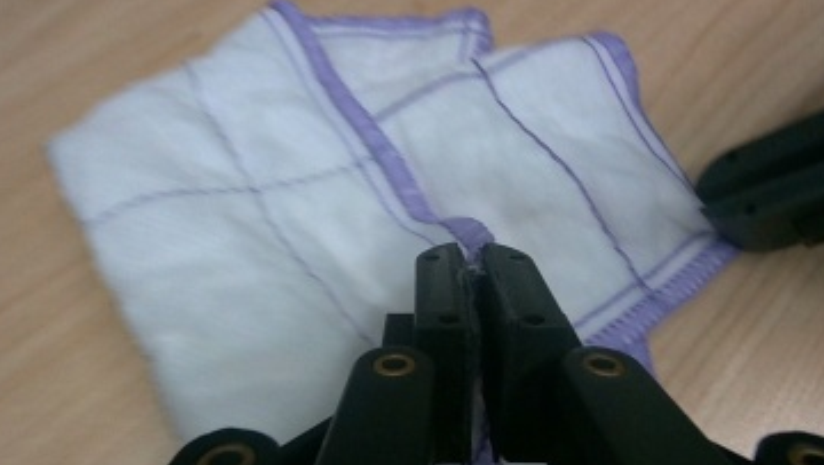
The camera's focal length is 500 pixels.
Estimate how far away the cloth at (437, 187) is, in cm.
14.2
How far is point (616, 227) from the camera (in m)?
0.144
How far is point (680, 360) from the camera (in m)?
0.131
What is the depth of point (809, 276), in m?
0.139
